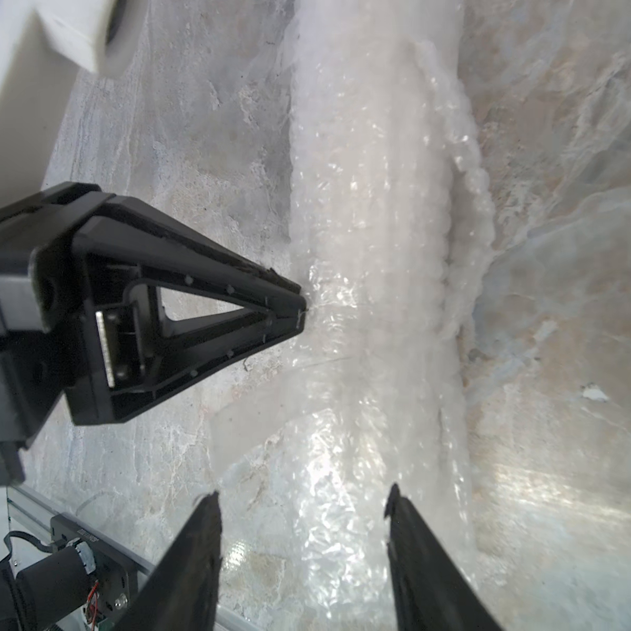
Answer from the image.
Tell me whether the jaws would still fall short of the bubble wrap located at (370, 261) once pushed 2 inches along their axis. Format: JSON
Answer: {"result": true}
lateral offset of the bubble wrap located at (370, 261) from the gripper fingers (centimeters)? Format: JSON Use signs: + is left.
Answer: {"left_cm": -1.9}
